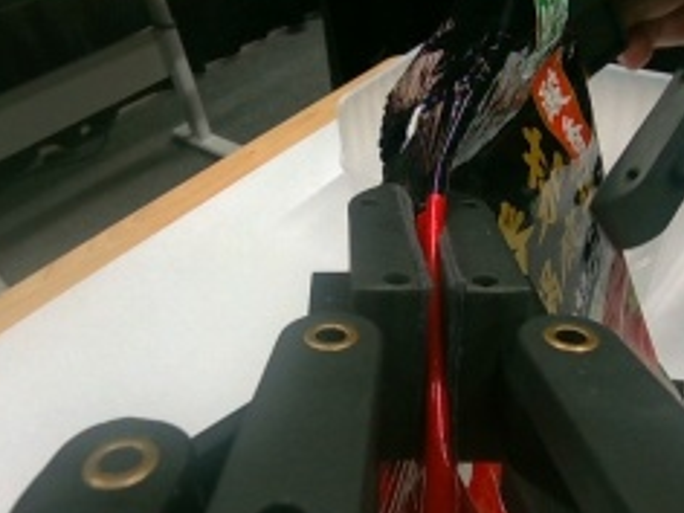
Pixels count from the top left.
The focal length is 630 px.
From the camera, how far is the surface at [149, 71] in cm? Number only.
187.2
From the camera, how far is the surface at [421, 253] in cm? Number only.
9.3
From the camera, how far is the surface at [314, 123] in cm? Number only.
65.1
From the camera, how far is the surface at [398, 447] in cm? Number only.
8.6
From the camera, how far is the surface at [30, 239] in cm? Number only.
174.7
